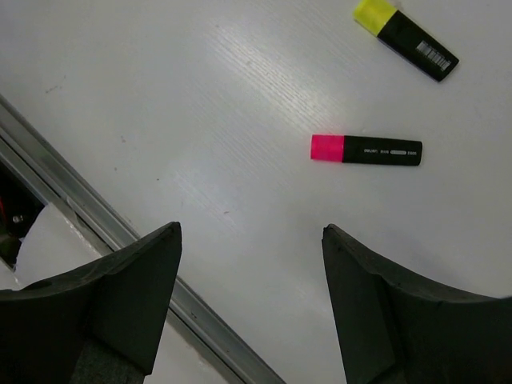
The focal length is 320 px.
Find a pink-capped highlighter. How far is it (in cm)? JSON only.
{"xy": [338, 148], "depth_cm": 31.0}
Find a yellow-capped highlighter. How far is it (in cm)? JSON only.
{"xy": [394, 28], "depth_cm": 28.4}
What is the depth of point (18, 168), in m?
0.451
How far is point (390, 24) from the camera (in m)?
0.284
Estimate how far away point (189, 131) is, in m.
0.369
